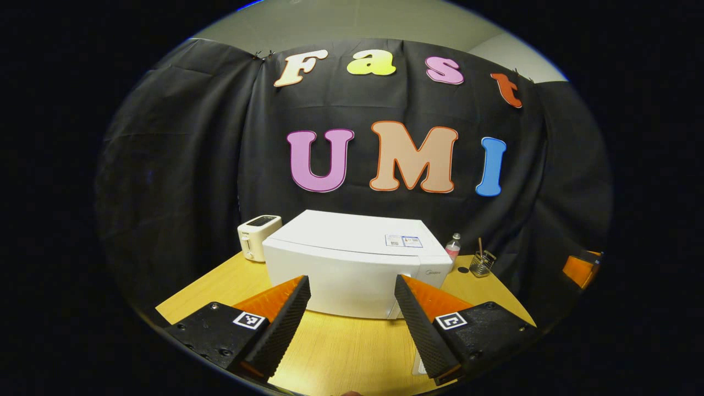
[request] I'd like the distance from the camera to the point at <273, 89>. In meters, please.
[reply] 0.685 m
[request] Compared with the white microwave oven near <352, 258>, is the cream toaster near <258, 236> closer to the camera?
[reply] no
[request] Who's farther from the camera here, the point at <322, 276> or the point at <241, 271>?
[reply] the point at <241, 271>
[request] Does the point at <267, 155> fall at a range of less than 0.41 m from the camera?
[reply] no
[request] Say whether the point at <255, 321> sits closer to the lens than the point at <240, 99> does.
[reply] yes
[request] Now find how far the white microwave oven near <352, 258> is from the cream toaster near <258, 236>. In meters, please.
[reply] 0.438 m
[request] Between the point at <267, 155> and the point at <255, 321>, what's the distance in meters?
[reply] 0.829 m
